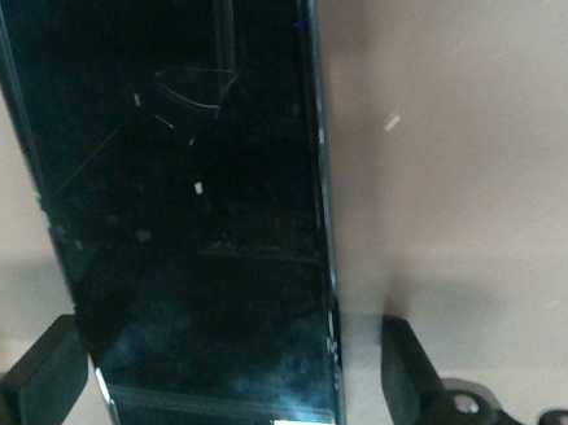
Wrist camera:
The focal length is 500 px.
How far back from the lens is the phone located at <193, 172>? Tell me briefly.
The z-distance from the camera to the phone located at <193, 172> is 11.0 centimetres.

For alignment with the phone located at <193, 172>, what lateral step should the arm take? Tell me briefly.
Measured left/right from the fingertips, the phone located at <193, 172> sits 0.7 centimetres left.

